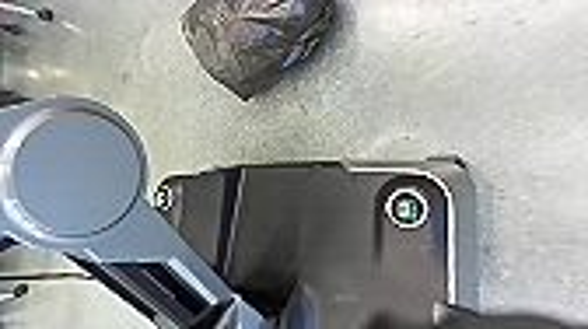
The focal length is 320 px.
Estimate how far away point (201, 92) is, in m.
1.072
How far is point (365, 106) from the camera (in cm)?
75.6
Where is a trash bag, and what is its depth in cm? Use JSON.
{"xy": [253, 36], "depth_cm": 70.6}
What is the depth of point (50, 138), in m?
0.251
